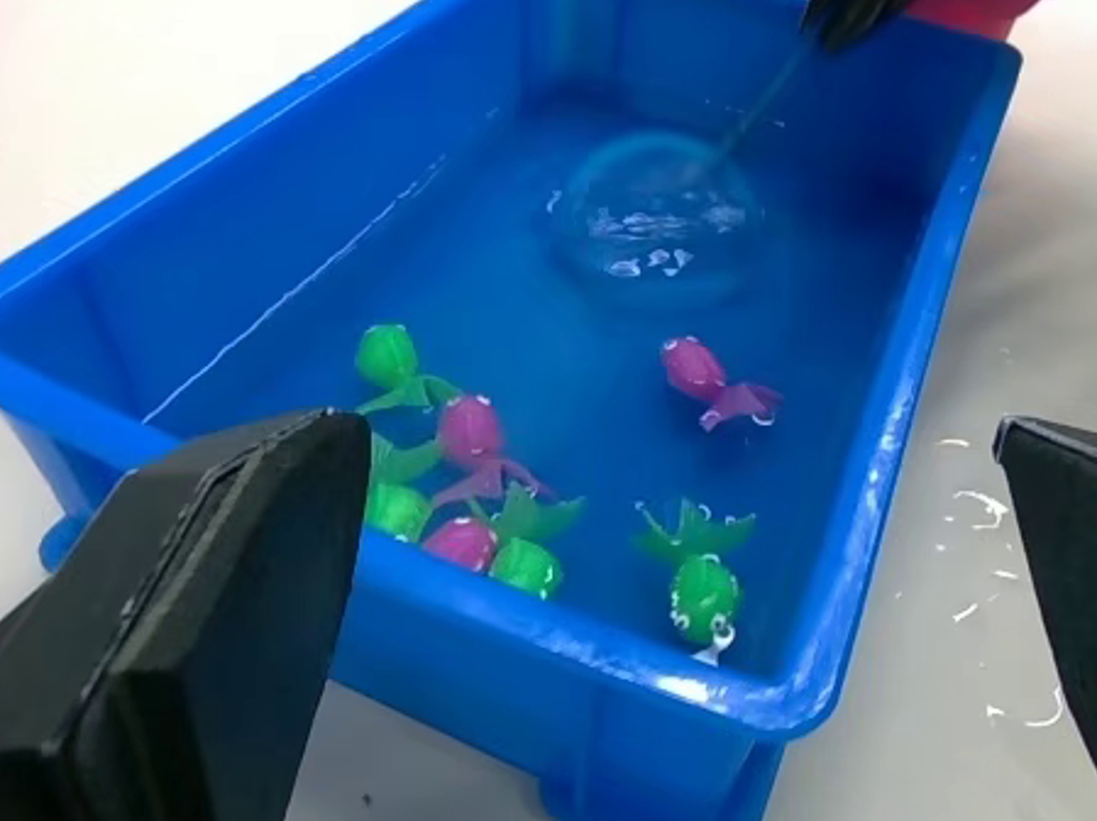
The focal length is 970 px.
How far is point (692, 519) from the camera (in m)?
0.244
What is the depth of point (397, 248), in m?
0.304
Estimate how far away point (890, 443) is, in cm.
19.6
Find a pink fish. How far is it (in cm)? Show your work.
Position in the image: (697, 375)
Opposite edges: (663, 359), (760, 424)
Apparent size = sqrt((760 - 663)^2 + (424 - 359)^2) = 117 px
True size ≈ 3.4 cm
Distance from the camera = focal length * true size / apparent size = 970 * 3.4 / 117 = 28.2 cm
